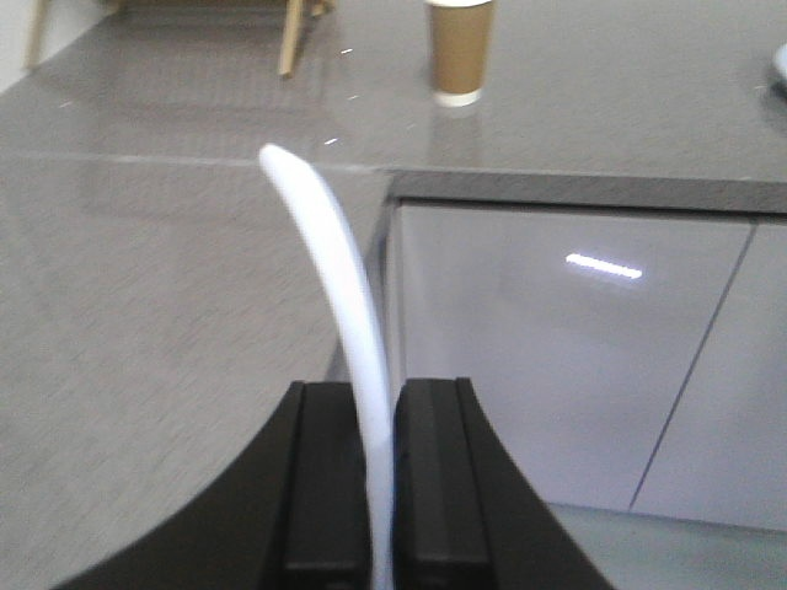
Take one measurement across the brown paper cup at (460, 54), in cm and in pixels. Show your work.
True size ≈ 7.4 cm
Opposite edges: (431, 54), (487, 54)
Apparent size = 487 − 431 = 56 px
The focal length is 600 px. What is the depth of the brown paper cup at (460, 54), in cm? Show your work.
Distance = focal length × true size ÷ apparent size = 600 × 7.4 ÷ 56 = 79.3 cm
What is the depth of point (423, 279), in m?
0.825
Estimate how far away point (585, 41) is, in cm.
93.5
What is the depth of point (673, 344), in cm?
84.7
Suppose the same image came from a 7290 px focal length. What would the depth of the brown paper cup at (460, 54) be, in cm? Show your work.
Distance = focal length × true size ÷ apparent size = 7290 × 7.4 ÷ 56 = 963.3 cm
